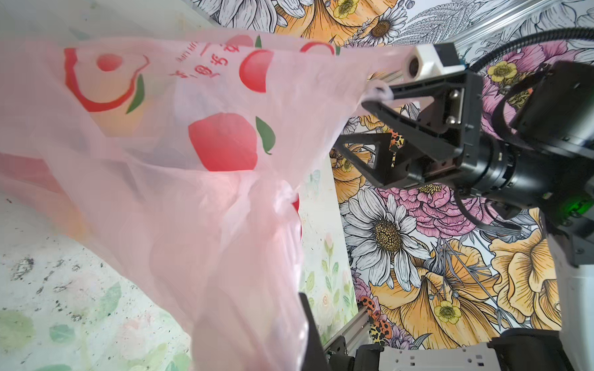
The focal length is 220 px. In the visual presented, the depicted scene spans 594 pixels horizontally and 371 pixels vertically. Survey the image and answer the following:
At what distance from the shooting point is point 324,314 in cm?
58.4

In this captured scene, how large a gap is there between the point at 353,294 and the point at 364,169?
60.0cm

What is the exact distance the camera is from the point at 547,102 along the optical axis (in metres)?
0.196

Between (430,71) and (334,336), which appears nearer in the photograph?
(430,71)

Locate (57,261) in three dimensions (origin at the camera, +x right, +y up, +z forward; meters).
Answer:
(-0.243, -0.072, 0.228)

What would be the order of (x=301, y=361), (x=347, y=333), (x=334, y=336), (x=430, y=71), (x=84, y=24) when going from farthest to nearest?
(x=347, y=333) → (x=334, y=336) → (x=84, y=24) → (x=430, y=71) → (x=301, y=361)

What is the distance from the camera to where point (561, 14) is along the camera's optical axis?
0.596 m

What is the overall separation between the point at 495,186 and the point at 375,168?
11.6cm

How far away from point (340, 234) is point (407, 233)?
224 millimetres

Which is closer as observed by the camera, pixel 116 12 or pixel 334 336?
pixel 116 12

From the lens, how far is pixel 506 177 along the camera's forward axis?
0.218 metres

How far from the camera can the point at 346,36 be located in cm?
64.5

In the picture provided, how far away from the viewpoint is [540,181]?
0.713 ft

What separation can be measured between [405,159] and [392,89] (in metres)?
0.087

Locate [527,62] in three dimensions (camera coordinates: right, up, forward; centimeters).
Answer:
(64.5, 32.3, 62.7)

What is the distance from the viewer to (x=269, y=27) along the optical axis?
0.576 metres

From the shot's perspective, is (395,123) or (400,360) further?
(400,360)

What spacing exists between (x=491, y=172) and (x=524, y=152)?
0.140 feet

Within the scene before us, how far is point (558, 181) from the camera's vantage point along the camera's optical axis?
217mm

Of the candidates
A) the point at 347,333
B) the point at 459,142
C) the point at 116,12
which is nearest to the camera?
the point at 459,142

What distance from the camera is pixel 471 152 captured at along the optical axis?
0.188 m

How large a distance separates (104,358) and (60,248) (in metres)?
0.118

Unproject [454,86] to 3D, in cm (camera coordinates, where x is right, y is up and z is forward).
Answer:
(13.0, 7.6, 18.4)
